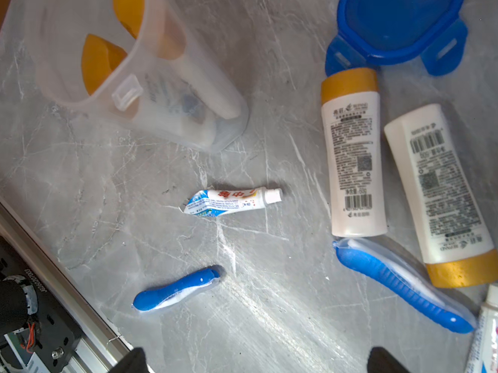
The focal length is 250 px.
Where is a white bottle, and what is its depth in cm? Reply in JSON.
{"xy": [349, 90], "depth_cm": 19.0}
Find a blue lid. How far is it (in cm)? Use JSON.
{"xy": [389, 29], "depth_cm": 19.3}
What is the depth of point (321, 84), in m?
0.220
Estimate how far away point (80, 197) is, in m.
0.313
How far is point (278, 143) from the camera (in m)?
0.233
